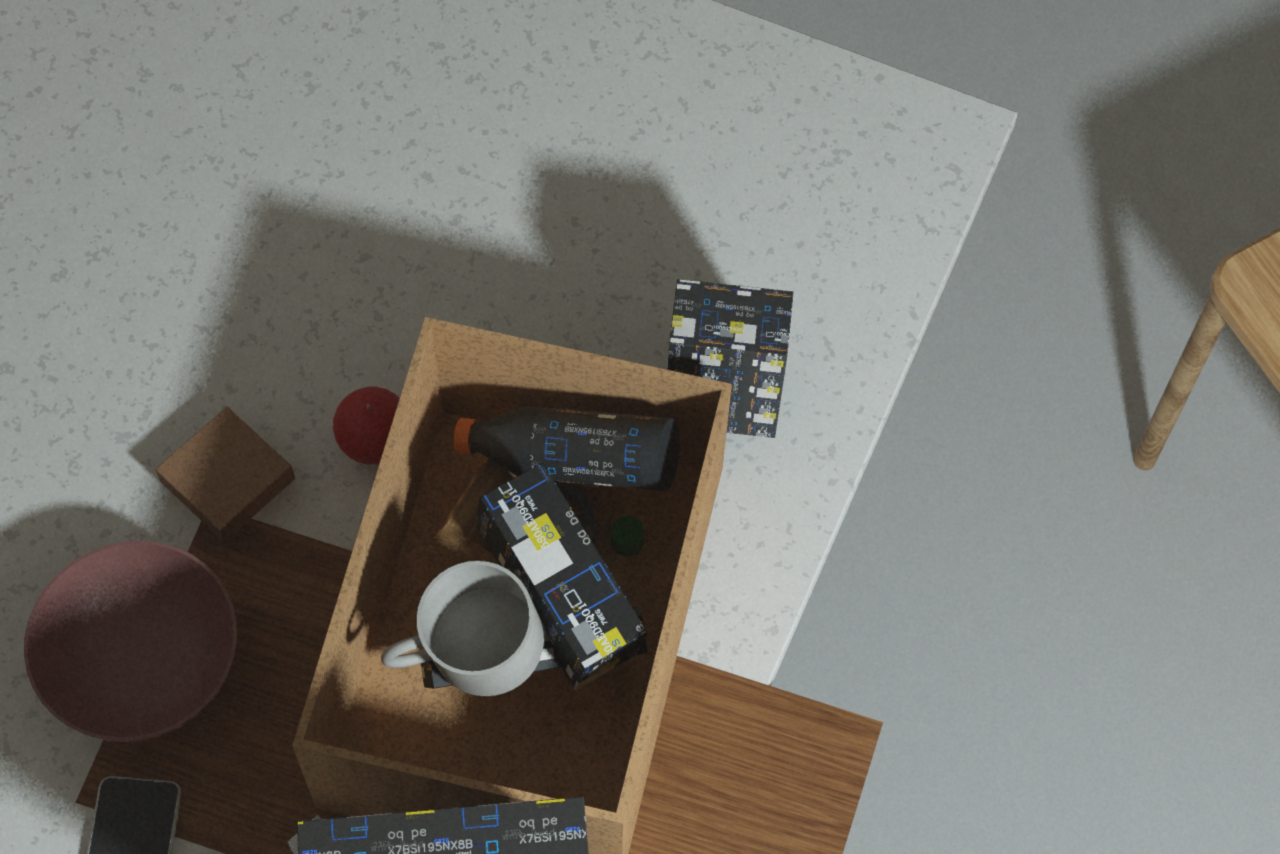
* **sensor-to-box near (560,574) distance:** 2.0 m
* **the mug near (475,630) depth:** 2.0 m
* **the cap near (627,536)–the mug near (475,630) distance:** 0.2 m
* **the cap near (627,536) z distance from camera:** 2.1 m
* **distant one of pixel (450,521), pixel (970,506):** pixel (970,506)
* **measured depth of pixel (73,578):** 2.1 m
